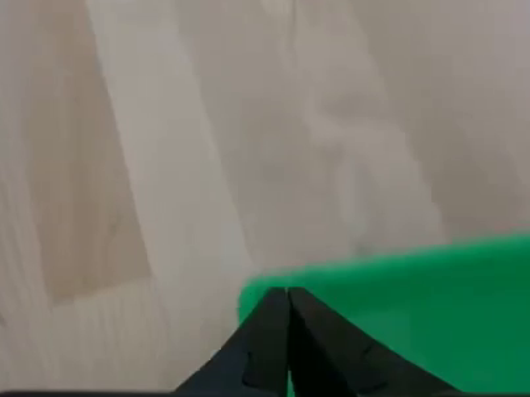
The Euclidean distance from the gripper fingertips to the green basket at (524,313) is five inches.
